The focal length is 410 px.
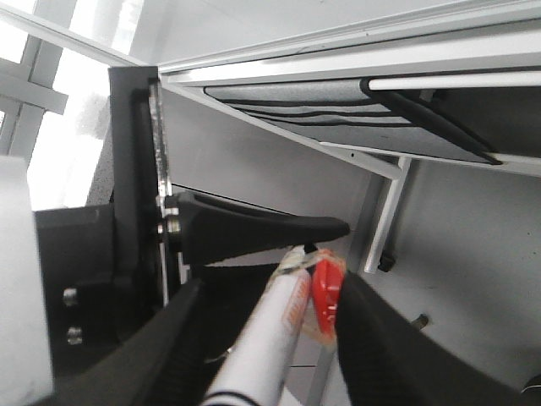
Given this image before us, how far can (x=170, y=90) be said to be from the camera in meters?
0.780

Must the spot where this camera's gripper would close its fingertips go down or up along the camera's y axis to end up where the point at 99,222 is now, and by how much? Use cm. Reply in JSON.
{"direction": "up", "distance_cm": 2.2}

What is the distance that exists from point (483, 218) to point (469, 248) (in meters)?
0.079

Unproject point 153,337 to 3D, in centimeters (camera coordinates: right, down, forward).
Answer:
(-2.4, 2.8, 8.2)

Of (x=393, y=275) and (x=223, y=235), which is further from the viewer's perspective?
(x=393, y=275)

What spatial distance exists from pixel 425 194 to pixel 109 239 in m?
1.119

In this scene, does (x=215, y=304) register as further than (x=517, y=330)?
No

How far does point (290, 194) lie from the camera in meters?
1.036

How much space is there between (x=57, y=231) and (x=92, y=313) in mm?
31

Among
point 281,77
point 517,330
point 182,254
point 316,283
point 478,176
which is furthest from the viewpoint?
point 478,176

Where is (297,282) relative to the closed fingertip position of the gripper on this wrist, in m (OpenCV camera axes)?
(0.006, -0.005, 0.008)

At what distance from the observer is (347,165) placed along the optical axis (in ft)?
3.623

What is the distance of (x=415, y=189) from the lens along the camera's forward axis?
1.186 m

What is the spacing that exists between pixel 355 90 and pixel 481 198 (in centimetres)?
73.6

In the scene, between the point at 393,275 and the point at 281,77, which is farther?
the point at 393,275

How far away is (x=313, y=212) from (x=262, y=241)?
930 mm

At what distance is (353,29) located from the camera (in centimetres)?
29.3

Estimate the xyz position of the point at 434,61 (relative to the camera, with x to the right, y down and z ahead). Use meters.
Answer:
(0.113, -0.094, 0.296)

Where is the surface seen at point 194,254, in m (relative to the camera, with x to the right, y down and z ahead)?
(-0.030, 0.022, 0.155)

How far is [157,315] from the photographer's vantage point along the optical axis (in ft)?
0.300

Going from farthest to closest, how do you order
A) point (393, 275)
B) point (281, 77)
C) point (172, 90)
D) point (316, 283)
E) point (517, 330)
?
point (393, 275), point (517, 330), point (172, 90), point (281, 77), point (316, 283)

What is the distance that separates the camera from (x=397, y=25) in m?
0.266

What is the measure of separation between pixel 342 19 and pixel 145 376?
27.3 centimetres

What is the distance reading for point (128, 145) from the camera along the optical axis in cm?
15.7

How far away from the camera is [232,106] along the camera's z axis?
2.618 feet

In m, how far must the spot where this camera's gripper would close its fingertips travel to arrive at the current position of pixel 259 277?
0.055

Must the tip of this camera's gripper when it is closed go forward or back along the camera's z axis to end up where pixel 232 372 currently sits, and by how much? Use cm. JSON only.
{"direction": "back", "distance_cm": 3.6}
